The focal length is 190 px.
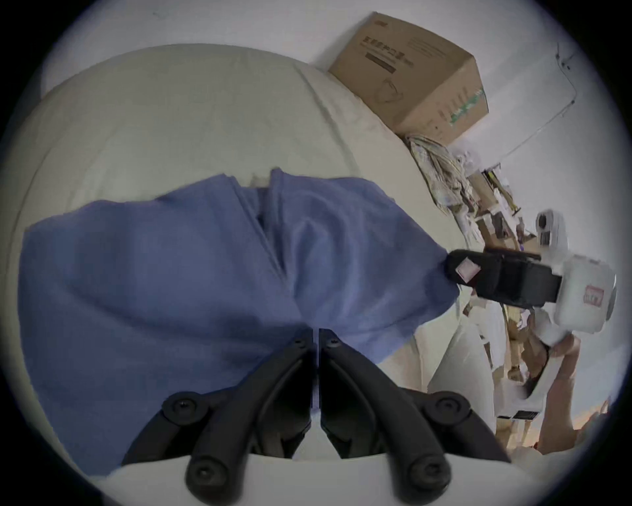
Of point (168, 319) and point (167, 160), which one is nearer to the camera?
point (168, 319)

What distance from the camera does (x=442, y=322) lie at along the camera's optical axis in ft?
0.771

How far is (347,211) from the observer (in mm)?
175

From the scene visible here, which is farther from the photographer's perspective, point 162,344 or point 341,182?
point 341,182

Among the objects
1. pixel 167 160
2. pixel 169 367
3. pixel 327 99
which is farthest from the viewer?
pixel 327 99

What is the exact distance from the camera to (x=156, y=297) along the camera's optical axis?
3.23 inches

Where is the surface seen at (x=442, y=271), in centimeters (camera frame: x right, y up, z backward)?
(13.6, -2.0, -17.2)

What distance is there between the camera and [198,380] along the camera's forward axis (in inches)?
3.16

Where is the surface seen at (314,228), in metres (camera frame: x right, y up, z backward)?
(-0.001, 0.020, -0.150)

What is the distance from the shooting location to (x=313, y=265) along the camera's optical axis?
0.141 meters

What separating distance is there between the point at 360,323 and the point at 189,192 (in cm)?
16.8

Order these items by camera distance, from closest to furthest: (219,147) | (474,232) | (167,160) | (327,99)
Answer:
(167,160)
(219,147)
(327,99)
(474,232)

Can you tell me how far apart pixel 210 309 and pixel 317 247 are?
0.089 metres

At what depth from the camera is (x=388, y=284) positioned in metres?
0.166

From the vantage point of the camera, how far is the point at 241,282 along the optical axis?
11.1 centimetres

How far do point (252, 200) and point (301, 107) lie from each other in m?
0.289

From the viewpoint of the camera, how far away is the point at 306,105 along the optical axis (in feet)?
0.998

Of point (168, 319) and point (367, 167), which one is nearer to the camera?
point (168, 319)

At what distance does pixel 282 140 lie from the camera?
216 millimetres

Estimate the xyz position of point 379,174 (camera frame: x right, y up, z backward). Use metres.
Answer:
(0.114, 0.146, -0.310)

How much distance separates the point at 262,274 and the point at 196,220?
2.30 inches

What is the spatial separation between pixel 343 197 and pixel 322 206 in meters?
0.034

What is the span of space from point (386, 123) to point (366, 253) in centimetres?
70.8
